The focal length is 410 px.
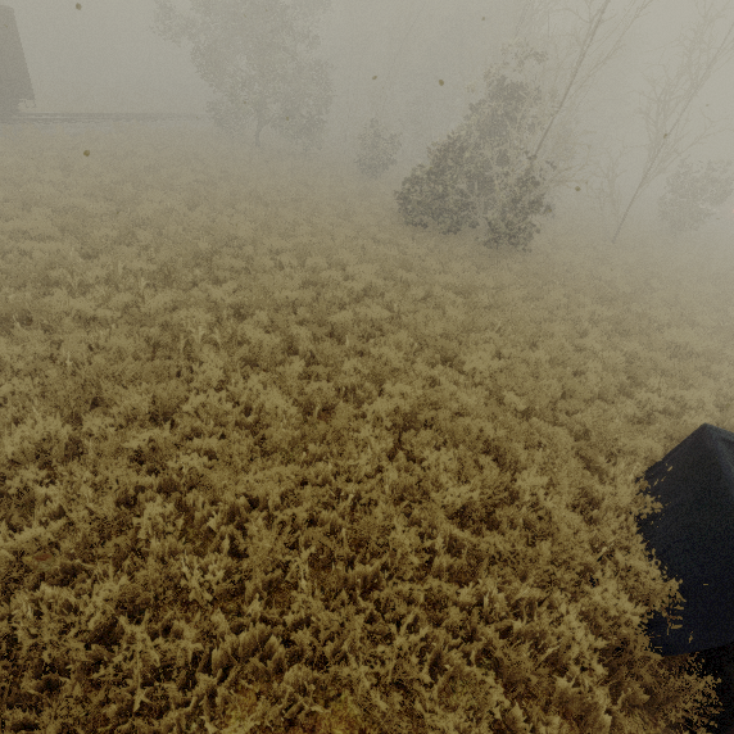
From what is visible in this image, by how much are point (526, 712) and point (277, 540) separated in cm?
295

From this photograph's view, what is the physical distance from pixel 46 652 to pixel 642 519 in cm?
692

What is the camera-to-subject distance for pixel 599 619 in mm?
4117

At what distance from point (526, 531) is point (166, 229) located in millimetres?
12575

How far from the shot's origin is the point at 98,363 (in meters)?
6.30

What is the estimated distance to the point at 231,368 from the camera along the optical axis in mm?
7079

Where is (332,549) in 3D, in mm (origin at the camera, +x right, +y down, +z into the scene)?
(-371, 2015, 4485)

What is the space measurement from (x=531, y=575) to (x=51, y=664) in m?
4.71

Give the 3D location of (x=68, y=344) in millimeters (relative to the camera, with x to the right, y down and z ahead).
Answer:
(-4843, -362, 6815)

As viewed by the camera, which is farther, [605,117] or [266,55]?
[605,117]

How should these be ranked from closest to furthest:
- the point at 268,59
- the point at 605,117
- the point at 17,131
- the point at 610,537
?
the point at 610,537 → the point at 17,131 → the point at 268,59 → the point at 605,117

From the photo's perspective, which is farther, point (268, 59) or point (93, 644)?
point (268, 59)

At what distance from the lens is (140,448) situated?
5732 millimetres

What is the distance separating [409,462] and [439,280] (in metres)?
7.37

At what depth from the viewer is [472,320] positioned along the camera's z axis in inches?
430

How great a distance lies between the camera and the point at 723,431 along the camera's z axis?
561 centimetres

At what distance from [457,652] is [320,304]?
690cm

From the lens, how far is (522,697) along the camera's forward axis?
3.89 metres

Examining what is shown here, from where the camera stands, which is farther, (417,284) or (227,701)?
(417,284)

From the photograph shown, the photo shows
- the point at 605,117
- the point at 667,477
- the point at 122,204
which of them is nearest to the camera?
the point at 667,477

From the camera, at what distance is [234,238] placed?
43.4 feet

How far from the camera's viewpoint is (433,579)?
451cm
